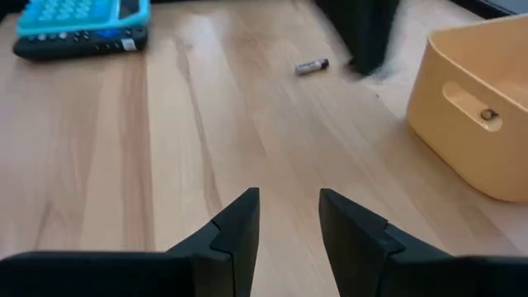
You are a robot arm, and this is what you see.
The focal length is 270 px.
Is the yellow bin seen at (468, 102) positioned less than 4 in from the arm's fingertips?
no
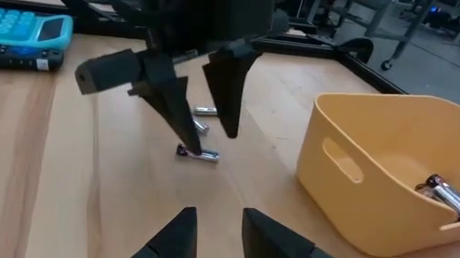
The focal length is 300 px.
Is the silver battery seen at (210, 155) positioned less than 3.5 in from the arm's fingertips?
no
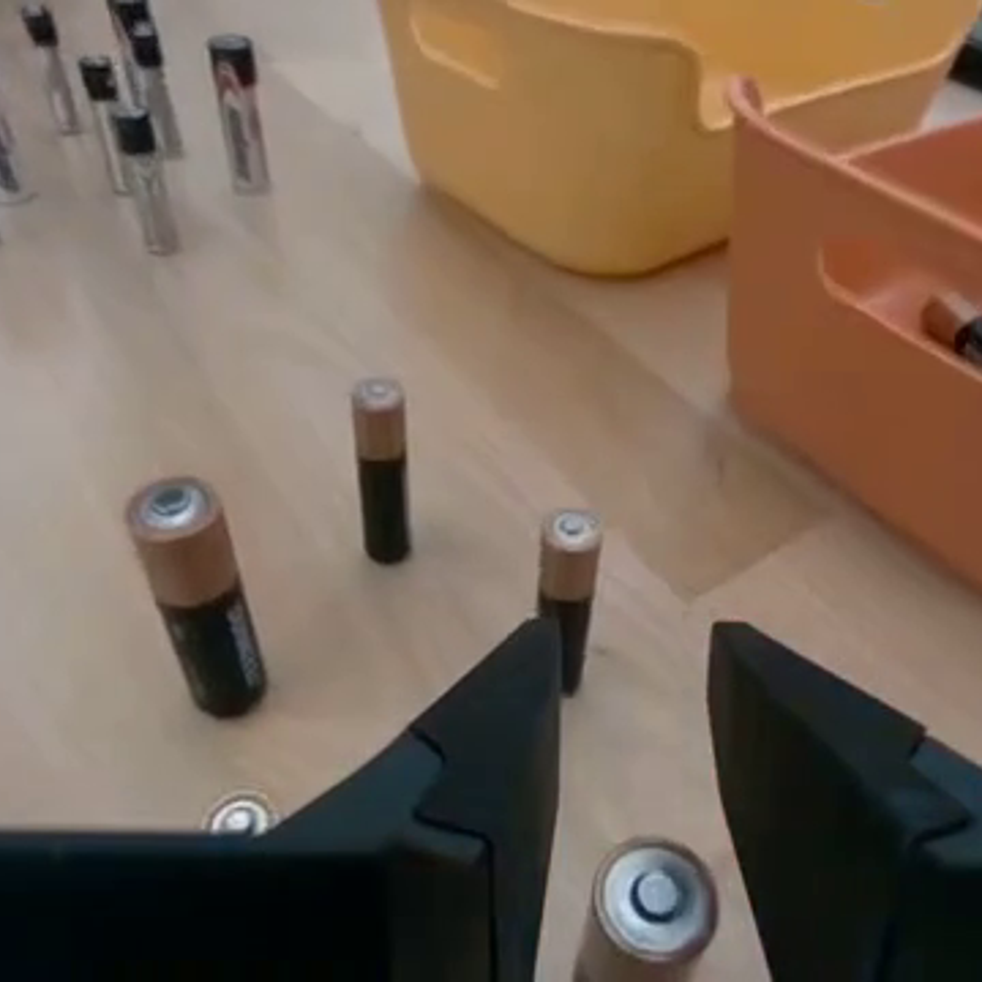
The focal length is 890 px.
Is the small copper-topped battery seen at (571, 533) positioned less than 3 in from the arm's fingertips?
yes
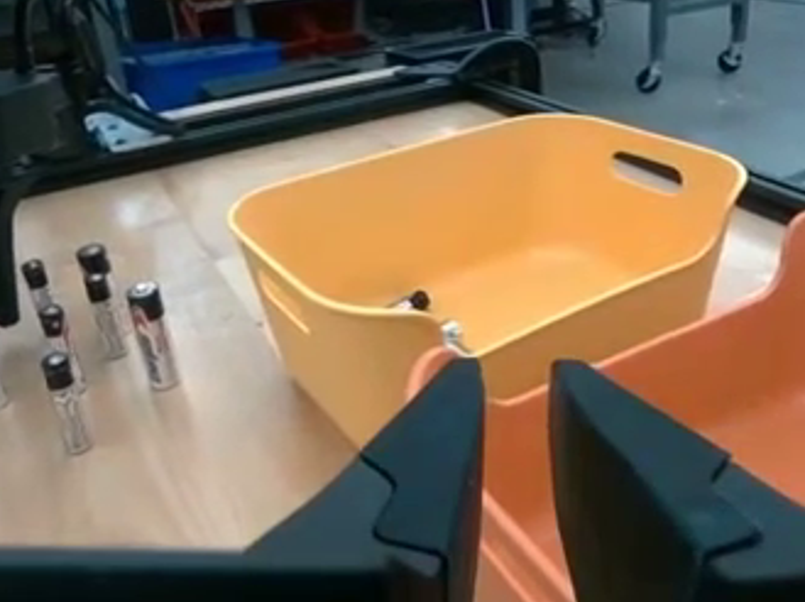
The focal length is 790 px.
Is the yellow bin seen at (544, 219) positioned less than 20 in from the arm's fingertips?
yes
